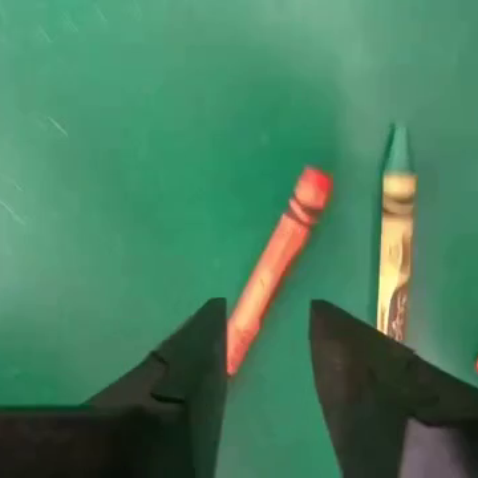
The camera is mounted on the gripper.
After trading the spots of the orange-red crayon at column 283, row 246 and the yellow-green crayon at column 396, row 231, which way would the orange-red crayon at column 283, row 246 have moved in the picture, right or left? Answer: Right
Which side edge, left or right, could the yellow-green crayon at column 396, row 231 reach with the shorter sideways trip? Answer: Right
